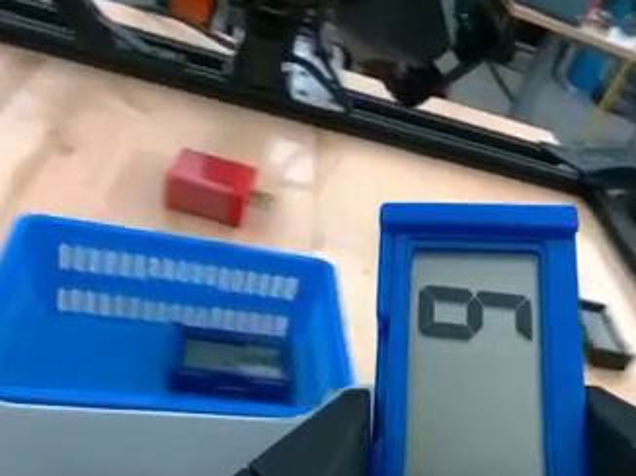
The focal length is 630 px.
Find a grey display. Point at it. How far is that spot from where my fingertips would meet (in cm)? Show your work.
Where the fingertips would meet: pixel (469, 414), depth ≈ 10.9 cm
Grey display: pixel (478, 391), depth ≈ 9.6 cm
Ahead = object depth − fingertip depth = 9.6 − 10.9 = -1.3 cm
Right of the fingertips ≈ 0.0 cm
Down from the fingertips ≈ -0.6 cm
Straight-line distance = √(ahead² + right² + down²) = √((-1.3)² + 0.0² + (-0.6)²) = 1.4 cm
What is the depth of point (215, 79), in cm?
56.2
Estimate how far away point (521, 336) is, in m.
0.10
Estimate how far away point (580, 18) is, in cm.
204.7
